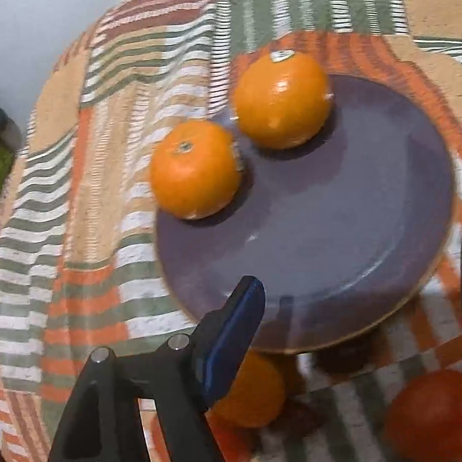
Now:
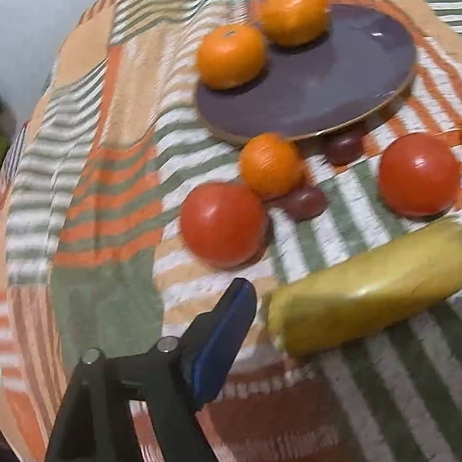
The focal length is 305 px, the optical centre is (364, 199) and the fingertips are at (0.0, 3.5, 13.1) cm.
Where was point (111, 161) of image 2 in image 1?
[77, 286]
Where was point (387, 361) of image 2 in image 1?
out of view
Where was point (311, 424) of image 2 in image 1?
out of view
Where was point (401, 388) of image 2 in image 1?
out of view
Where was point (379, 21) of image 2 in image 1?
[400, 111]
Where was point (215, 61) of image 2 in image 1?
[170, 190]
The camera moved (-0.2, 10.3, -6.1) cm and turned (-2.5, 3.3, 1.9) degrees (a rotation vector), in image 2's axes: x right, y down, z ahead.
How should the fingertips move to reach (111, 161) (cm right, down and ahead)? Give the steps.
In image 1: (77, 286)
Lens distortion: too large to triangulate
Estimated depth ≈ 20.1 cm
Right of the camera ≈ -22.7 cm
Down from the camera ≈ -3.4 cm
From the fingertips = (right, down, depth) - fingertips = (-22.7, -3.4, 20.1) - (0.0, 3.5, 13.1) = (-22.7, -6.9, 7.0) cm
Between the fingers? no
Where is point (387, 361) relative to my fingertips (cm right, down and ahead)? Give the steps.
In image 1: out of view, so can't triangulate
Estimated depth ≈ 13.1 cm
Right of the camera ≈ 1.1 cm
Down from the camera ≈ 7.7 cm
From the fingertips = (right, down, depth) - fingertips = (1.1, 7.7, 13.1) - (0.0, 3.5, 13.1) = (1.1, 4.2, 0.0) cm
Between the fingers? no
